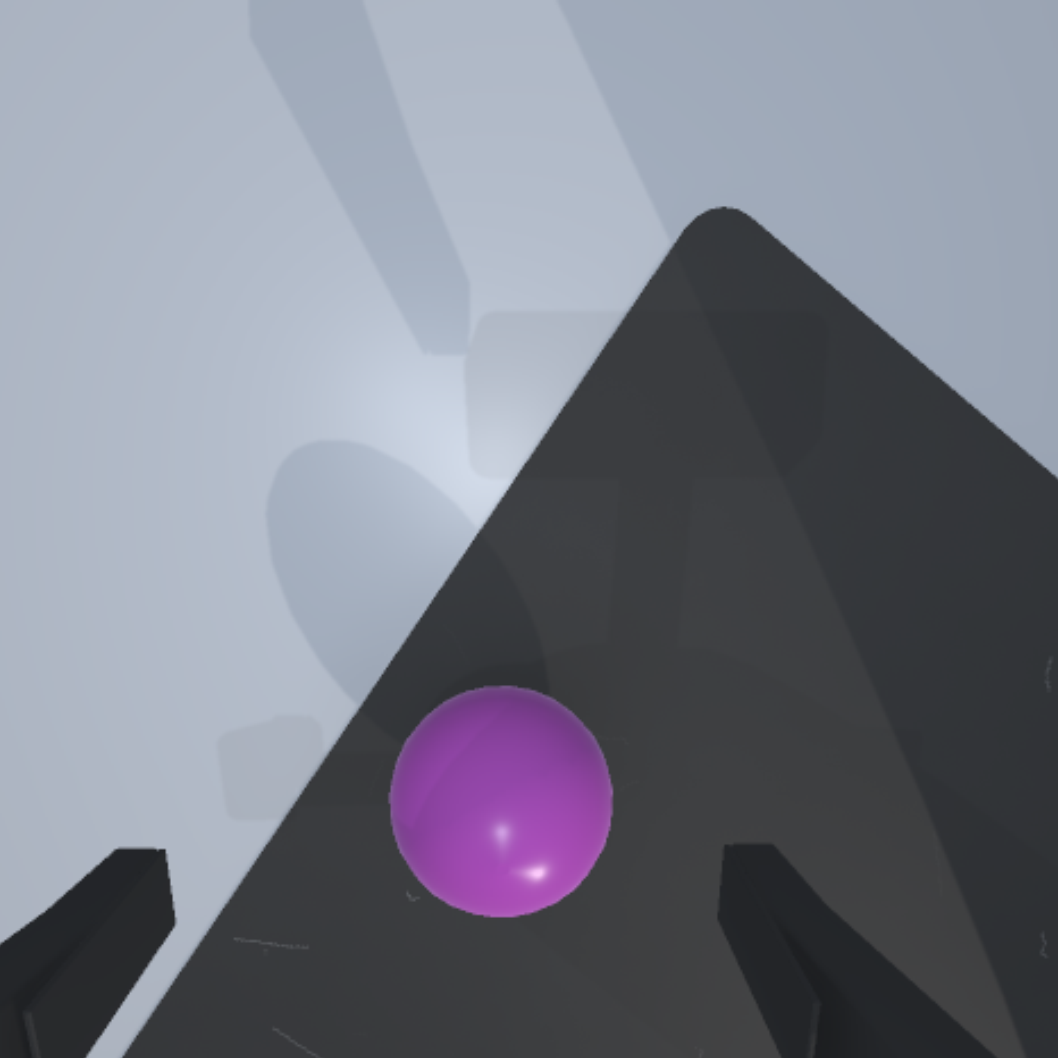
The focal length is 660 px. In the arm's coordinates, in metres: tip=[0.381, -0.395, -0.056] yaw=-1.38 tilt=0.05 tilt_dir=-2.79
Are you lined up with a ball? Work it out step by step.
Ball: at (500, 802)
Where the gripper would land: (453, 816)
Error right in the image ≈ 0.010 m
Error up in the image ≈ 0.003 m
Image right, in the arm's axes = (cos(yaw), sin(yaw)) = (cos(-1.38), sin(-1.38)) = (0.190, -0.982)
Image up, in the arm's axes = (-sin(yaw), cos(yaw)) = (0.982, 0.190)
Move = error right × image right + error up × image up = 0.010 × (0.190, -0.982) + 0.003 × (0.982, 0.190) = (0.005, -0.009) m
New position = tip + move = (0.381, -0.395) + (0.005, -0.009) = (0.386, -0.404) m
Distance to move = √(0.005² + (-0.009)²) = 0.010 m
Lined up (within 0.02 m)? 0.010 < 0.02, so yes
